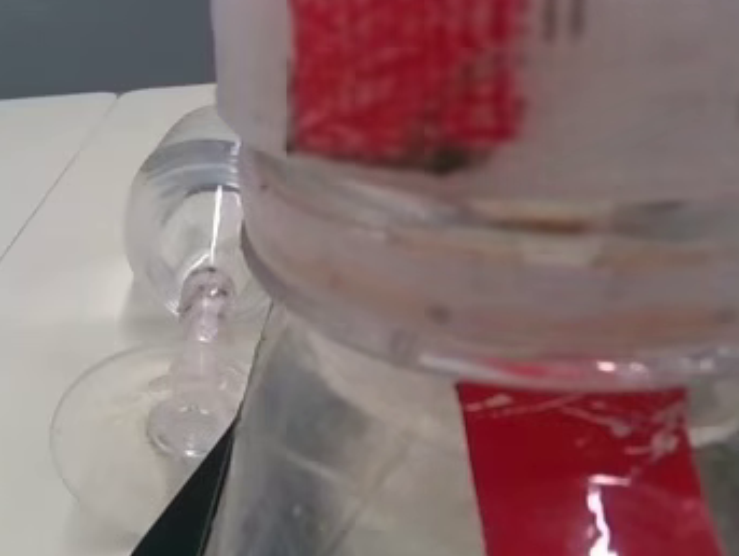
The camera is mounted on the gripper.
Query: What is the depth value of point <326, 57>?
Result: 90 mm
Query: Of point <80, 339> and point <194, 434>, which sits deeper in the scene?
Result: point <80, 339>
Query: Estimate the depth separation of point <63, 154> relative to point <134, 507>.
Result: 245 mm
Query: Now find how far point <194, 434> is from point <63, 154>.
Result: 299 mm
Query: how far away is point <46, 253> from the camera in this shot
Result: 392 mm
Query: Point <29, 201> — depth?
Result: 441 mm
